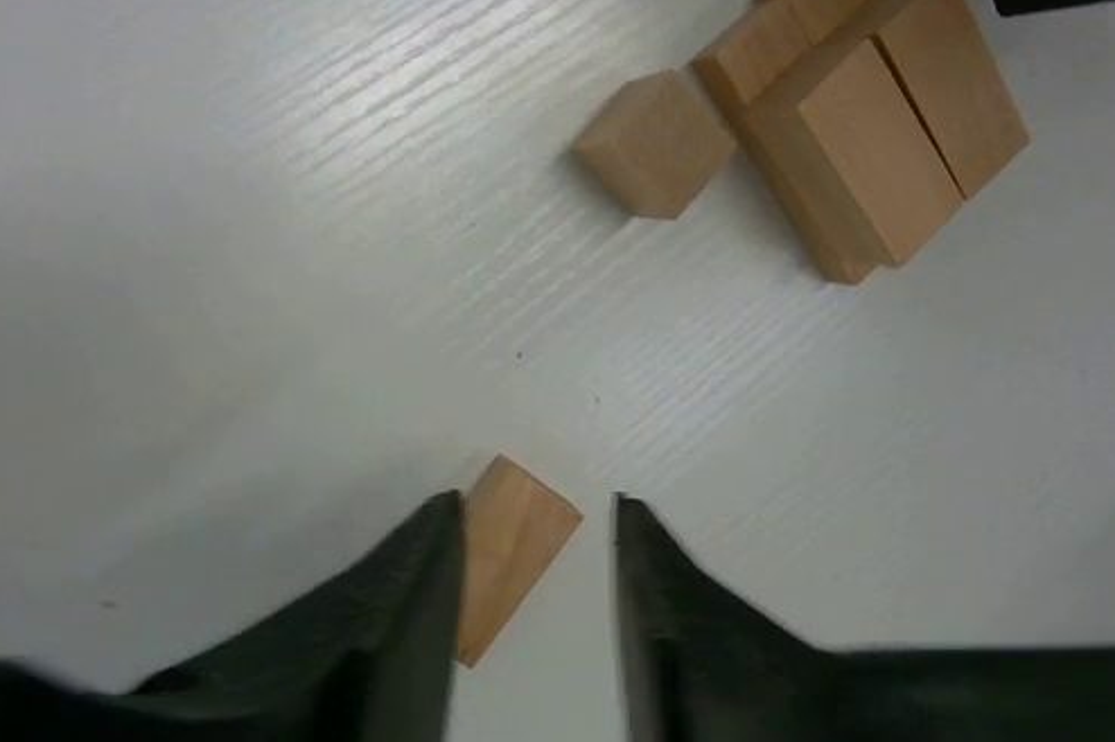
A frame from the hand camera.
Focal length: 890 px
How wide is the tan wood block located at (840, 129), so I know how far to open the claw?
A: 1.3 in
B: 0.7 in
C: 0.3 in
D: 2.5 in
A
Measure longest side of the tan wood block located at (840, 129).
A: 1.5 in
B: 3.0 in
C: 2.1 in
C
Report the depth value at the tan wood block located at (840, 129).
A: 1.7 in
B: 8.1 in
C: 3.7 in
B
